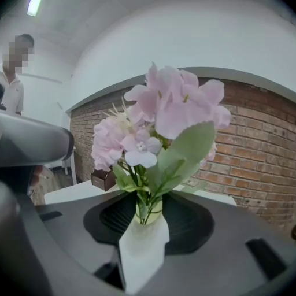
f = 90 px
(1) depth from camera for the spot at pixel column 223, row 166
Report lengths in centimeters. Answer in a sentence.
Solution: The z-distance from the camera to the spot at pixel column 223, row 166 is 39.2 centimeters.
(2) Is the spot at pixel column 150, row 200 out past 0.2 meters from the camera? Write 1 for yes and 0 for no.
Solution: 0
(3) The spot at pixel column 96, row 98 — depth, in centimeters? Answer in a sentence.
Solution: Relative to the camera, the spot at pixel column 96, row 98 sits at a depth of 92.3 centimeters.
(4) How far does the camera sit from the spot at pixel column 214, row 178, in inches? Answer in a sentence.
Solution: The estimated depth of the spot at pixel column 214, row 178 from the camera is 16.5 inches.
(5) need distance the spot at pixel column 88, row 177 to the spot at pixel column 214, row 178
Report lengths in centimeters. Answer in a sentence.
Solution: From the spot at pixel column 88, row 177 to the spot at pixel column 214, row 178 it is 147.4 centimeters.
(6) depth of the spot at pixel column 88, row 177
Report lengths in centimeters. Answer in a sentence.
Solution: The camera sees the spot at pixel column 88, row 177 at a depth of 112.3 centimeters.
